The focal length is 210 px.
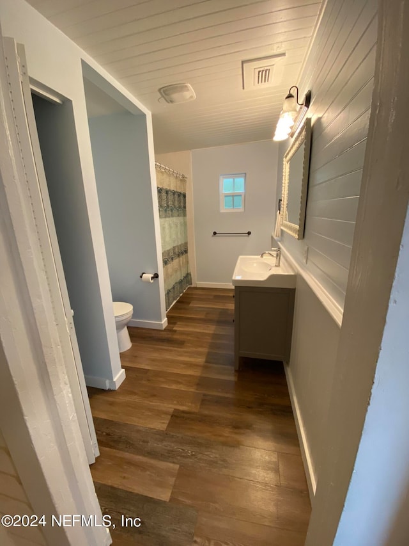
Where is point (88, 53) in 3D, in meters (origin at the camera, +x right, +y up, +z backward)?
(-0.74, 1.40, -1.32)

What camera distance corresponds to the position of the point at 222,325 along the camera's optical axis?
8.50 feet

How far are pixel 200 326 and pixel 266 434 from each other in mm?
1402

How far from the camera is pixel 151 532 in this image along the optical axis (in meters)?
0.90

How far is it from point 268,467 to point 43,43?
2.52 meters

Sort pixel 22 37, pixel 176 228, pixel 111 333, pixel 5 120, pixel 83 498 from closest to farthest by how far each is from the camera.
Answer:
pixel 5 120 < pixel 83 498 < pixel 22 37 < pixel 111 333 < pixel 176 228

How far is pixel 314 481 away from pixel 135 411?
1132 mm

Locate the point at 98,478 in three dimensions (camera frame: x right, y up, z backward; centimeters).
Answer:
(-57, -109, -110)

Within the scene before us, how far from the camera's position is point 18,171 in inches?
19.6

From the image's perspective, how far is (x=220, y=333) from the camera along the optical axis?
2.41 metres

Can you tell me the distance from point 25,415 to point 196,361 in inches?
61.6

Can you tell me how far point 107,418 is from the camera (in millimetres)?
1428

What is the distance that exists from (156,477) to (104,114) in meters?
2.93

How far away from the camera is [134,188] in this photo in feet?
7.18

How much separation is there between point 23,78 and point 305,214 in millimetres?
1472

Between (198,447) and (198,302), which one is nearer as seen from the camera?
(198,447)

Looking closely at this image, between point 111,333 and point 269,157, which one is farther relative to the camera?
point 269,157

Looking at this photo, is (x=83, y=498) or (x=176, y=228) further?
(x=176, y=228)

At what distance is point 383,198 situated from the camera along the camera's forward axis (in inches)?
15.2

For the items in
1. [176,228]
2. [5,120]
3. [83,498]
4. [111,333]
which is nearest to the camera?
[5,120]

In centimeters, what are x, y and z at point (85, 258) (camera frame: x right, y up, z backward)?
(-80, 10, -140)

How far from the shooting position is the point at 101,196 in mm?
2299

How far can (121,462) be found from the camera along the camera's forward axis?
117cm
